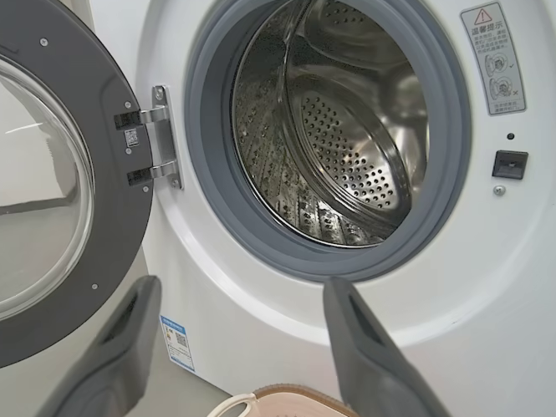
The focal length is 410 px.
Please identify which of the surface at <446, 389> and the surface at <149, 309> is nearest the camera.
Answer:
the surface at <149, 309>
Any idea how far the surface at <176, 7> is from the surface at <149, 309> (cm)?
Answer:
roughly 50.3 cm
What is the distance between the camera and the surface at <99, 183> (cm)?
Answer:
roughly 52.0 cm
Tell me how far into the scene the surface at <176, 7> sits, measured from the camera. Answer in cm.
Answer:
roughly 51.0 cm
